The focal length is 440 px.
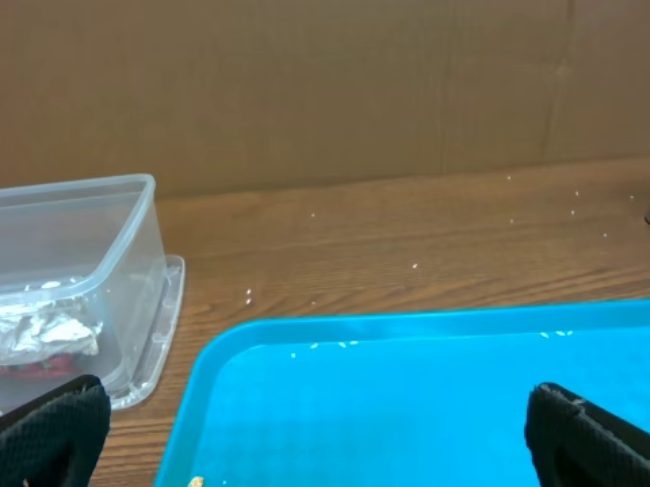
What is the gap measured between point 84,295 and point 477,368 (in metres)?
0.262

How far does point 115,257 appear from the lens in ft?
0.907

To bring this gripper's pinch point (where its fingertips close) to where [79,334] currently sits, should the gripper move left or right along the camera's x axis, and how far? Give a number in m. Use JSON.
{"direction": "left", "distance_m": 0.160}

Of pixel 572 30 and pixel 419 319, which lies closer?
pixel 419 319

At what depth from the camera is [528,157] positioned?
61.8 centimetres

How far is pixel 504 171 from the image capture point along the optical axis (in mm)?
614

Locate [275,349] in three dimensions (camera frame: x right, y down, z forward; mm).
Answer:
(-38, 82, 339)

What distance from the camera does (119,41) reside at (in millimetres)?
525

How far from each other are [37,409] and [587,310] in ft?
1.197

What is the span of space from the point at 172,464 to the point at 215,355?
0.292 ft

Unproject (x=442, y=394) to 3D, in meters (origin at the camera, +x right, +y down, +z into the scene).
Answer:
(0.079, 0.101, 0.295)

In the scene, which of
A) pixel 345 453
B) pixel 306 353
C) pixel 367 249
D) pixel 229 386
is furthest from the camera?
pixel 367 249

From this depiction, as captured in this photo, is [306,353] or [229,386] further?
[306,353]

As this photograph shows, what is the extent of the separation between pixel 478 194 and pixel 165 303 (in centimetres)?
39.3

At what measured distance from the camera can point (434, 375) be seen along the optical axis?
0.309m

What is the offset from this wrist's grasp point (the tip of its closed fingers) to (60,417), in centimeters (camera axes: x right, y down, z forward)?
(-4.6, -0.3, -1.7)

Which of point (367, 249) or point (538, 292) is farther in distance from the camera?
point (367, 249)

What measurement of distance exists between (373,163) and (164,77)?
291mm

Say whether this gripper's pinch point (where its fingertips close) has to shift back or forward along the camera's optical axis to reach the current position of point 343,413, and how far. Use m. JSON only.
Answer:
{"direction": "forward", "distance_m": 0.192}

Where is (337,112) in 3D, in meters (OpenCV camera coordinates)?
(0.017, -0.170, 0.573)

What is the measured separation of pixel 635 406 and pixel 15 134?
28.65 inches

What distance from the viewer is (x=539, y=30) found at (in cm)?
53.4

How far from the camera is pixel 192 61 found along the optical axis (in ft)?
1.762

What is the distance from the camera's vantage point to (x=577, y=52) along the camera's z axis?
54.9cm

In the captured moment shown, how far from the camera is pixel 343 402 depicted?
0.294 metres

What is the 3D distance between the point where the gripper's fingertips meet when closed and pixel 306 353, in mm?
244

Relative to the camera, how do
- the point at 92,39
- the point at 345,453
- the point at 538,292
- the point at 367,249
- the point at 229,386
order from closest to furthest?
the point at 345,453 < the point at 229,386 < the point at 538,292 < the point at 367,249 < the point at 92,39
